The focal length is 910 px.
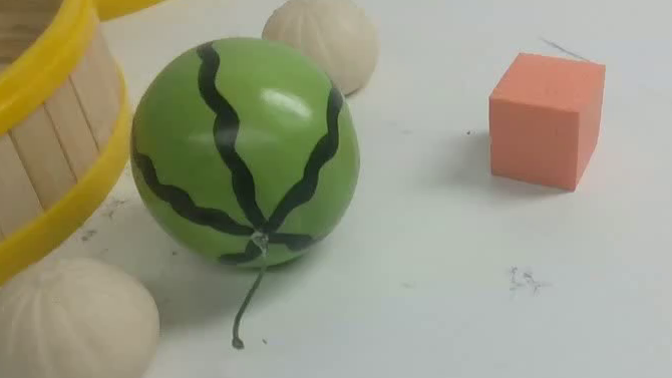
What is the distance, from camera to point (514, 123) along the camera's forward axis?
331 mm

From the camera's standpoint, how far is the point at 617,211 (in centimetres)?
31.9

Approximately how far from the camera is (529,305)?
0.289 metres

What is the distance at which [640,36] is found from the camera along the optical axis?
1.350 feet

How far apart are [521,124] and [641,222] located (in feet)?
0.182

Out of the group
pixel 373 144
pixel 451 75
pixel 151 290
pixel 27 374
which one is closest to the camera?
pixel 27 374

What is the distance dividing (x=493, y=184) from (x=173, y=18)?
220 mm

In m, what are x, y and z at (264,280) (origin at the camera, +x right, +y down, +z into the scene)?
(-0.025, 0.032, 0.318)

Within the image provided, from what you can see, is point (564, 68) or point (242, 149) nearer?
point (242, 149)

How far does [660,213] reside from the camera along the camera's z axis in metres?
0.315

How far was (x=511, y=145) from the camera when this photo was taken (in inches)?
13.26

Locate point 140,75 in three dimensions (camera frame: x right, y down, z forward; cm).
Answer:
(-9.1, -5.2, 44.4)

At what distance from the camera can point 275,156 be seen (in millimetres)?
281

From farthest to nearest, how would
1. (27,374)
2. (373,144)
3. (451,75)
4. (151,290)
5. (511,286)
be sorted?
(451,75)
(373,144)
(151,290)
(511,286)
(27,374)

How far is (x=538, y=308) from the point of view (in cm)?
28.7

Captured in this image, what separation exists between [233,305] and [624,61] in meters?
0.206

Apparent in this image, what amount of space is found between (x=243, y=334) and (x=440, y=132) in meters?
0.127

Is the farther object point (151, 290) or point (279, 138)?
point (151, 290)

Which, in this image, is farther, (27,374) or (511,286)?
(511,286)

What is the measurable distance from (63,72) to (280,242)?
0.103 m

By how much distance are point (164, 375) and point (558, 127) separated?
15.9cm

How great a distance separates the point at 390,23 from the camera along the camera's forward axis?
0.454 meters

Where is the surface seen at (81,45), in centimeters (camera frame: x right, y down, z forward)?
(-9.1, -5.1, 34.5)
